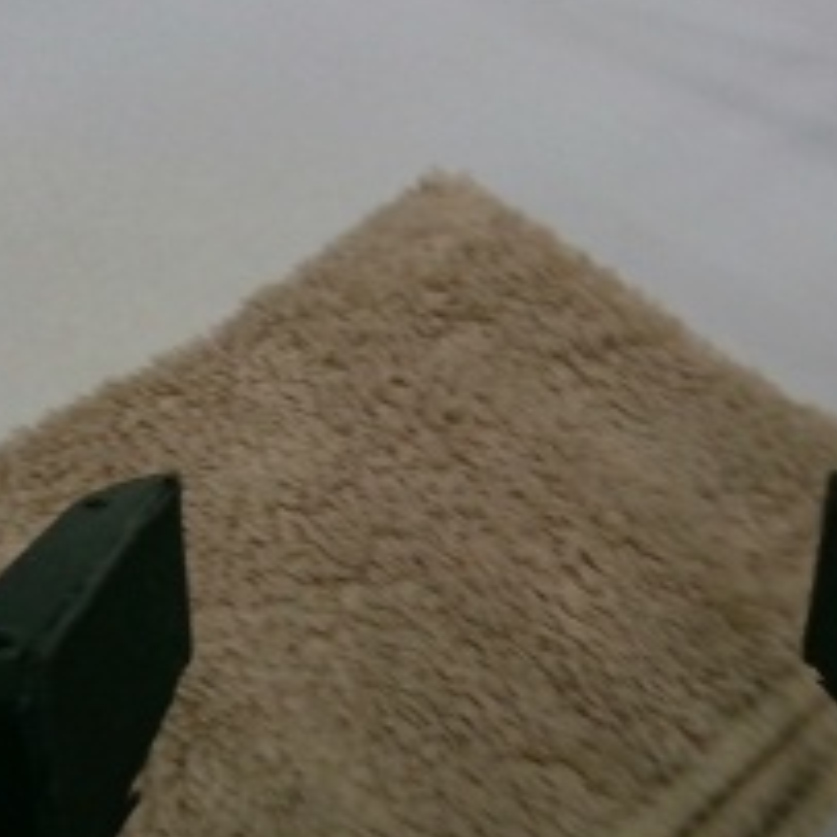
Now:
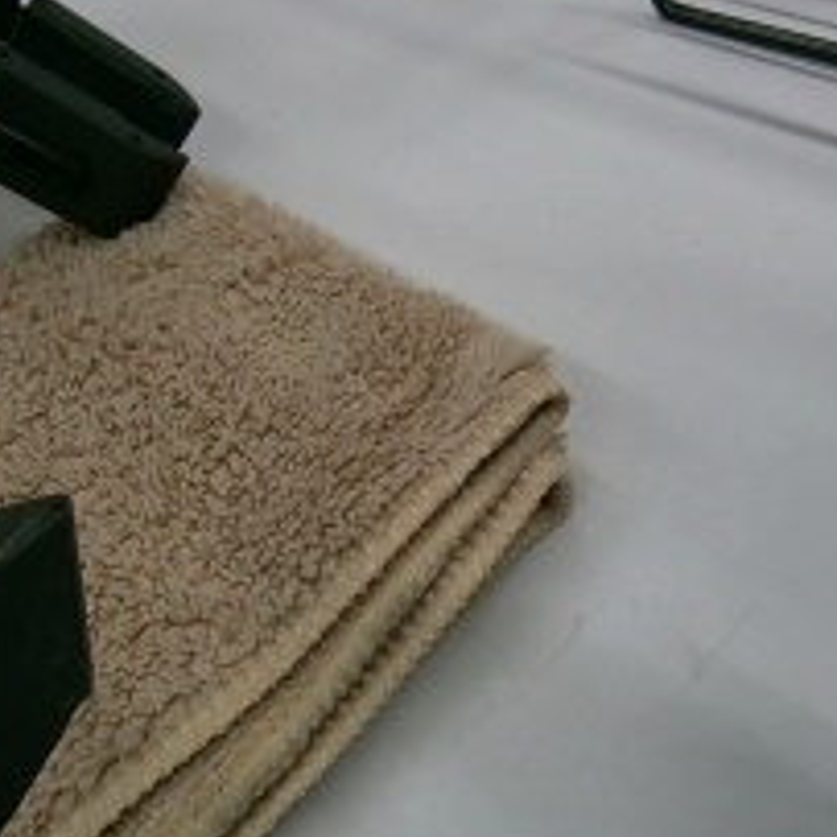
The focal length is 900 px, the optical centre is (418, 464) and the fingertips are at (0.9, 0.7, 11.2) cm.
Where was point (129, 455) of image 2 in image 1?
[459, 546]
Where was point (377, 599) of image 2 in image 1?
[773, 771]
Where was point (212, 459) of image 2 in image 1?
[560, 567]
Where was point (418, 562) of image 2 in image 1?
[818, 736]
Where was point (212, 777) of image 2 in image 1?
out of view
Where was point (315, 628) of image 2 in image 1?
[702, 794]
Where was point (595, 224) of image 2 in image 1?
out of view
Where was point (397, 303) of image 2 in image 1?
[776, 417]
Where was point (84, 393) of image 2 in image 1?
[399, 464]
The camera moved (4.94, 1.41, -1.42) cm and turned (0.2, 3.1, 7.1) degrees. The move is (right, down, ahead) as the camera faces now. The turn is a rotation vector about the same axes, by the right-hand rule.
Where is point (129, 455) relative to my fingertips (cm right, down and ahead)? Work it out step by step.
Match in image 1: (459, 546)
Lens distortion: small
Corrected for the turn = (459, 546) rotated by (-0.2, -3.1, -7.1) degrees = (420, 546)
Parallax in x = 420 − 129 = 291 px
Pixels from centre = 420 − 418 = 2 px
Depth = (focal length × move right − pixels from centre × move ahead) / parallax = (900 × 4.94 − 2 × (-1.42)) / 291 = (4446 − (-2.84)) / 291 = 4448.84 / 291 = 15.3 cm
Right of the camera = (x − centre x) × depth / focal length = (129 − 418) × 15.3 / 900 = -4.9 cm
Down from the camera = (y − centre y) × depth / focal length = (455 − 464) × 15.3 / 900 = -0.2 cm
Offset = (right, down, depth) − fingertips = (-4.9, -0.2, 15.3) − (0.9, 0.7, 11.2) = (-5.8, -0.9, 4.1) cm
If I closed now, would that point be between the fingertips? no
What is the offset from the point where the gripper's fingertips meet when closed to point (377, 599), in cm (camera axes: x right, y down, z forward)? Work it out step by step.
Match in image 1: (773, 771)
Lens distortion: small
Corrected for the turn = (773, 771) rotated by (-0.2, -3.1, -7.1) degrees = (753, 726)
Parallax in x = 753 − 377 = 376 px
Pixels from centre = 753 − 418 = 335 px
Depth = (focal length × move right − pixels from centre × move ahead) / parallax = (900 × 4.94 − 335 × (-1.42)) / 376 = (4446 − (-475.7)) / 376 = 4921.7 / 376 = 13.1 cm
Right of the camera = (x − centre x) × depth / focal length = (377 − 418) × 13.1 / 900 = -0.6 cm
Down from the camera = (y − centre y) × depth / focal length = (599 − 464) × 13.1 / 900 = 2.0 cm
Offset = (right, down, depth) − fingertips = (-0.6, 2.0, 13.1) − (0.9, 0.7, 11.2) = (-1.5, 1.3, 1.9) cm
If I closed now, would that point be between the fingertips? no
